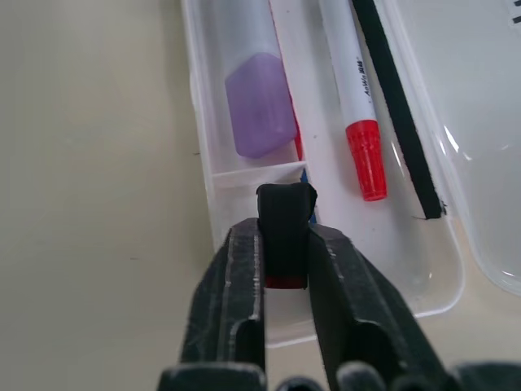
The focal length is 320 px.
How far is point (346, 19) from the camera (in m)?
0.15
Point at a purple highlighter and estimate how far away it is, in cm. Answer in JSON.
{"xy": [259, 107], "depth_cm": 12.2}
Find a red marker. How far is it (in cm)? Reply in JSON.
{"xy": [350, 90], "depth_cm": 13.5}
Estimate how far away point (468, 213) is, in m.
0.12
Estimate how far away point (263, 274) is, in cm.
6.9
